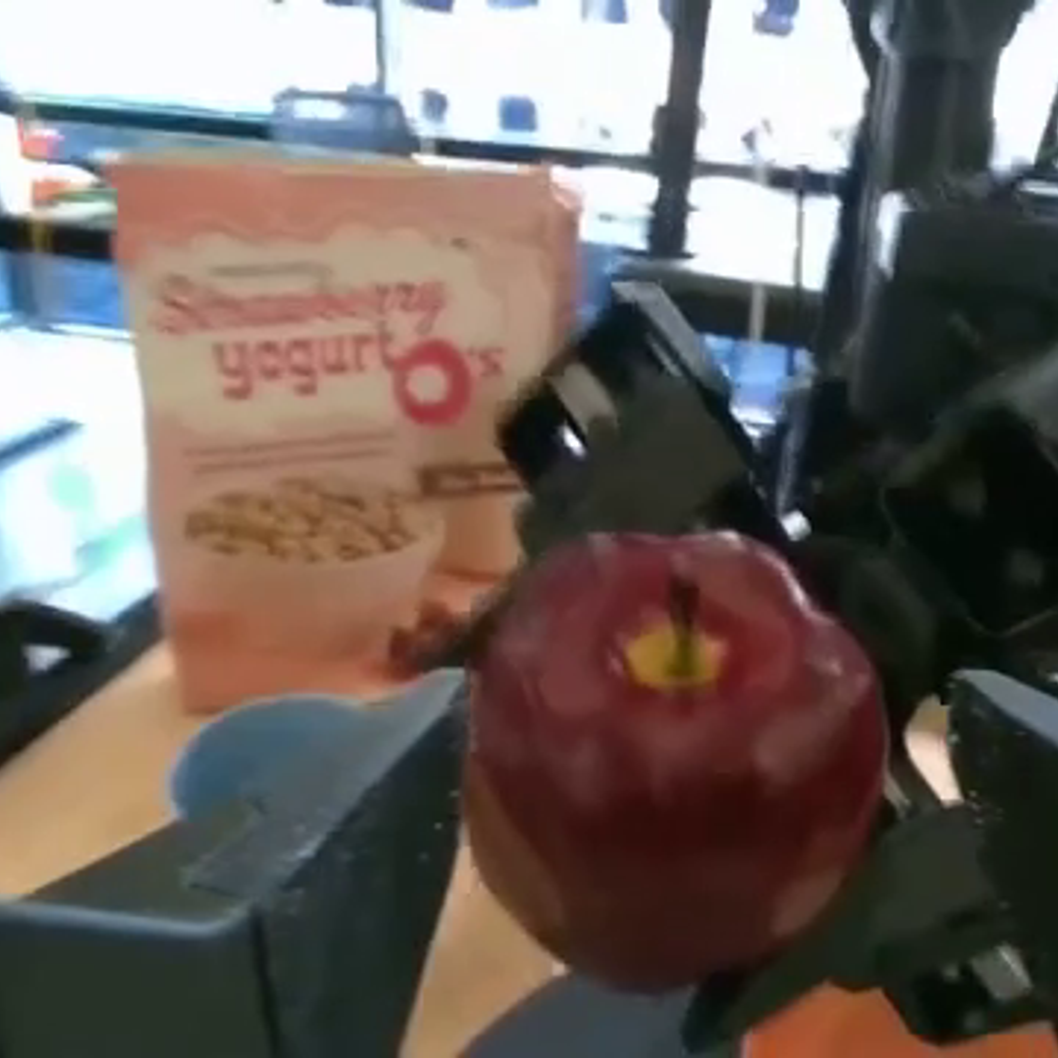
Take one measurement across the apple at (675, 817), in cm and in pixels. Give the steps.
Actual size ≈ 6.5 cm
Edges: (675, 536), (675, 985)
Size in the image = 985 - 536 = 449 px
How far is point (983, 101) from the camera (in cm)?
32.9
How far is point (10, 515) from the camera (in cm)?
245.5
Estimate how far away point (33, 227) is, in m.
1.90
